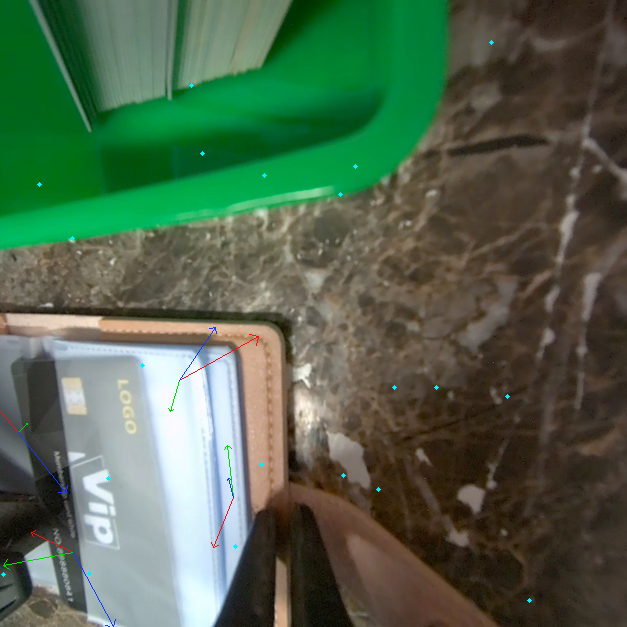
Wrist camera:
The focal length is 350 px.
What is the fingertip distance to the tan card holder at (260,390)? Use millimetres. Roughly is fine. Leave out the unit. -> 36
